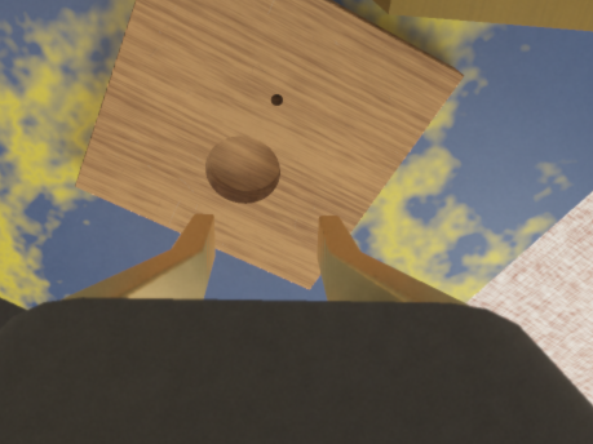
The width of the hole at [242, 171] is 3.4 cm.
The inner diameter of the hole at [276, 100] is 0.5 cm.
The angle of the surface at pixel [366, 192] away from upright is 90°.
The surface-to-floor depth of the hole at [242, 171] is 1.2 cm.
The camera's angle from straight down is 33°.
